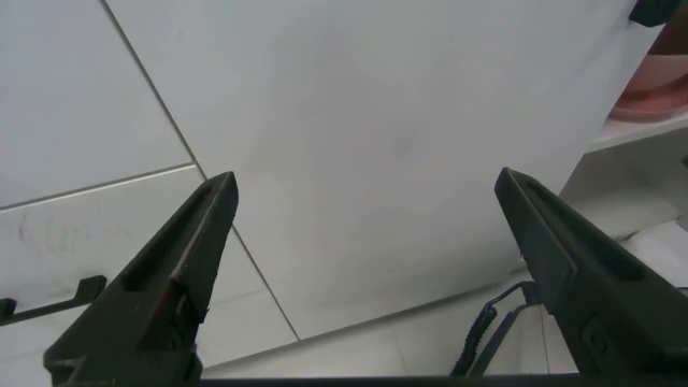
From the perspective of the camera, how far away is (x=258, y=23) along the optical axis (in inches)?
7.25

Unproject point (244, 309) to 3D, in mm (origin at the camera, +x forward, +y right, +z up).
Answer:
(431, -119, -138)

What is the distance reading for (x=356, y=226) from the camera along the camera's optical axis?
0.355 metres

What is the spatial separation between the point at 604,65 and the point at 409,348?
55.2 cm

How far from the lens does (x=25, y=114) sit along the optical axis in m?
0.192

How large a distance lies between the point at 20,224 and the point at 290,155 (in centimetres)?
19.8

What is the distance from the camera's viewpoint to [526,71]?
0.851 feet

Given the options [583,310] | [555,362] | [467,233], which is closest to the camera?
[583,310]

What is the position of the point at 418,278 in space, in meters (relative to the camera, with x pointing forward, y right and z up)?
(0.511, 0.111, -0.119)

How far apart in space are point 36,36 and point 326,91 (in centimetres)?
14.8

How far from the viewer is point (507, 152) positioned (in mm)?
331

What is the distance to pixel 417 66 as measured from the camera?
23.0 centimetres

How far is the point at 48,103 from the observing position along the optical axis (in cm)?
19.0

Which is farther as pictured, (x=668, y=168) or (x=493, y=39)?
(x=668, y=168)

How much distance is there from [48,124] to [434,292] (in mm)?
539

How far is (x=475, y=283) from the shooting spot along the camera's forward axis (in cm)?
60.6

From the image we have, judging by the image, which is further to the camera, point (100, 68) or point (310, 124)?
point (310, 124)

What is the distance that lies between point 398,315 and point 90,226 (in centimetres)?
57.1

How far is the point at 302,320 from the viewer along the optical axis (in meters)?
0.511

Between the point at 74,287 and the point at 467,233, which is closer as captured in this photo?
the point at 74,287

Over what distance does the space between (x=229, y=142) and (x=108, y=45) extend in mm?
84

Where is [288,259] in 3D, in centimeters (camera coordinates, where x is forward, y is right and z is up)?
(36.8, -5.6, -6.5)

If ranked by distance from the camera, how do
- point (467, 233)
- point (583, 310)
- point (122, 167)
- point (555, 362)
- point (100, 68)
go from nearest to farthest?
point (583, 310) → point (100, 68) → point (122, 167) → point (467, 233) → point (555, 362)
